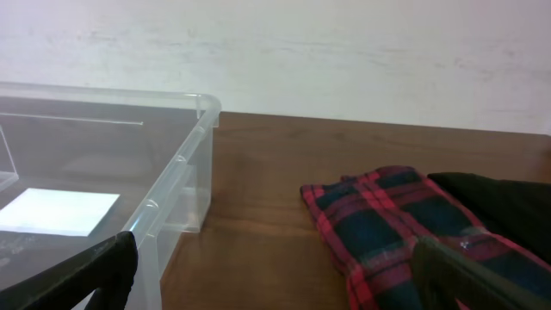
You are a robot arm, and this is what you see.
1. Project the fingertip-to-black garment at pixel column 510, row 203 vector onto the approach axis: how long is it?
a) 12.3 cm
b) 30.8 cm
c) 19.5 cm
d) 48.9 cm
c
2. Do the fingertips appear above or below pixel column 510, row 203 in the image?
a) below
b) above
a
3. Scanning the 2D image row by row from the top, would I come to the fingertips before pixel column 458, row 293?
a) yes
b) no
a
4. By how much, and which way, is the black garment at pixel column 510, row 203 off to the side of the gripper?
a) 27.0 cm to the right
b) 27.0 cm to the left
a
